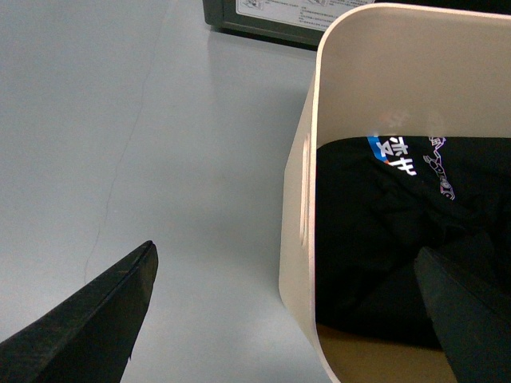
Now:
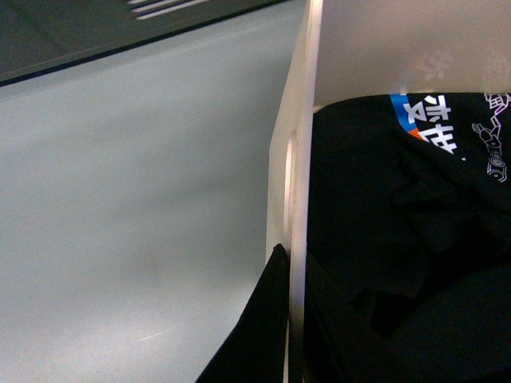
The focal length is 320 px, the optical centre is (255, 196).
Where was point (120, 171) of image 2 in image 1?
[148, 167]
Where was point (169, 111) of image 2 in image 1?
[193, 120]
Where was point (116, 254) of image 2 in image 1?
[141, 237]
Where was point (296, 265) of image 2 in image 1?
on the gripper
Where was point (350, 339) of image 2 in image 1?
on the gripper
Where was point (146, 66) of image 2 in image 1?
[175, 84]
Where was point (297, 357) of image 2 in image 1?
on the gripper
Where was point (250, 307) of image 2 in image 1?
on the gripper
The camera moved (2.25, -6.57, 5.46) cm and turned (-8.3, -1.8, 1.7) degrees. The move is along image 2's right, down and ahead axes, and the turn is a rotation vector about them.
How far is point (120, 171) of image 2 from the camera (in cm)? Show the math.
In image 1: (148, 167)
Lens distortion: small
Without the rotation = (148, 167) rotated by (8.3, 1.8, -1.7) degrees = (155, 123)
Parallax in y = 123 - 171 = -48 px
Pixels from centre = 123 - 196 = -73 px
Depth = (focal length * move down - pixels from centre * move ahead) / parallax = (320 * (-6.57) - (-73) * 5.46) / (-48) = (-2102.4 - (-398.58)) / (-48) = -1703.82 / (-48) = 35.5 cm
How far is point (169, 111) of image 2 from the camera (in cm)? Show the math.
In image 1: (193, 120)
Lens distortion: small
Without the rotation = (193, 120) rotated by (8.3, 1.8, -1.7) degrees = (198, 71)
Parallax in y = 71 - 111 = -40 px
Pixels from centre = 71 - 196 = -125 px
Depth = (focal length * move down - pixels from centre * move ahead) / parallax = (320 * (-6.57) - (-125) * 5.46) / (-40) = (-2102.4 - (-682.5)) / (-40) = -1419.9 / (-40) = 35.5 cm
